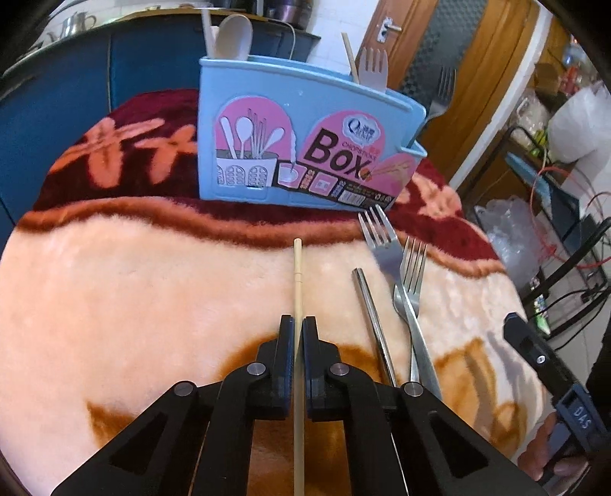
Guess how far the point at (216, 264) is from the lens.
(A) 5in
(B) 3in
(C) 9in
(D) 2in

(A) 5in

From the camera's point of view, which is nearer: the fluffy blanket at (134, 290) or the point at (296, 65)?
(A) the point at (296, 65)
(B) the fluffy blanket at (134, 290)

(B) the fluffy blanket at (134, 290)

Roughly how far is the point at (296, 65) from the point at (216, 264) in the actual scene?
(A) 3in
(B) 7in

(B) 7in

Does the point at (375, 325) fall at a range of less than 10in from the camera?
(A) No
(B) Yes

(B) Yes

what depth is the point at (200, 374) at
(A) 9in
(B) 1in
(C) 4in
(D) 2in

(C) 4in

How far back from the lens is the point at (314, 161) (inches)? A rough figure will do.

6in

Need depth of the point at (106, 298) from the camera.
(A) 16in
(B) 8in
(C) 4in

(C) 4in

